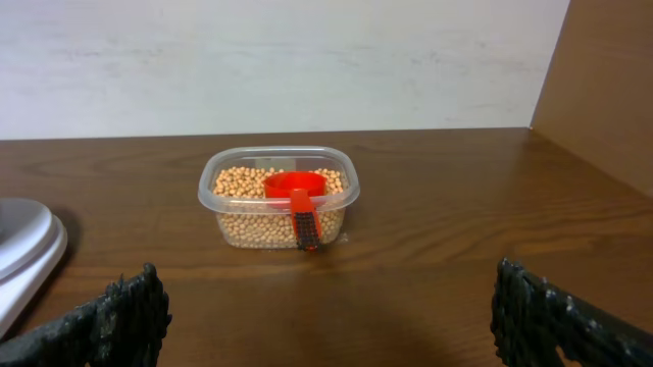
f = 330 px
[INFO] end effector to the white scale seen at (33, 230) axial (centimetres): 19
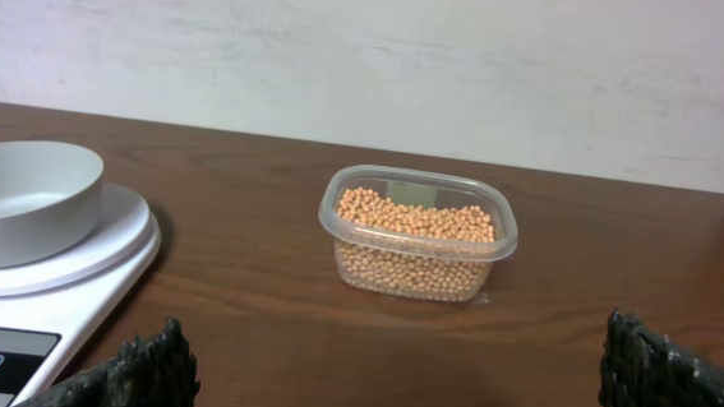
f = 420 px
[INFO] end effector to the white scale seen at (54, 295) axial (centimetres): 16
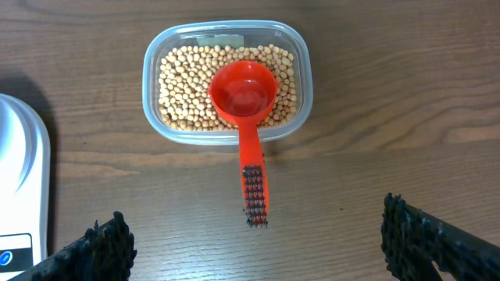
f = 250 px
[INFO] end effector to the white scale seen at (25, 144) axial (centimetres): 17
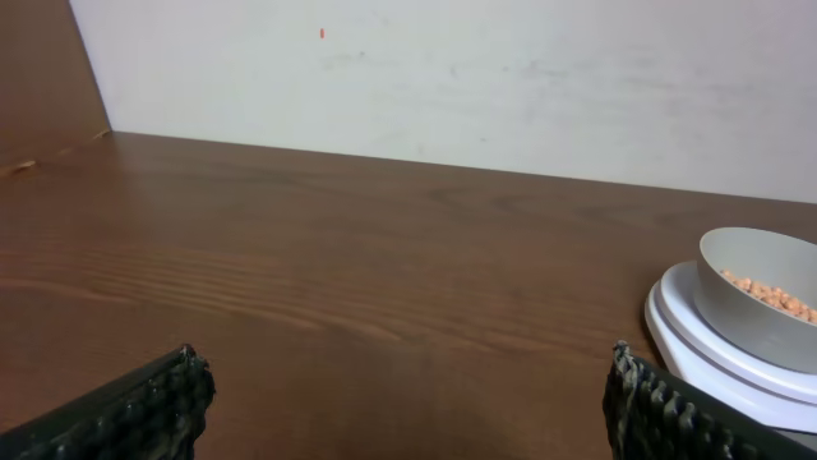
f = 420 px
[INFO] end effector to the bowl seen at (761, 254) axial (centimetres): 22
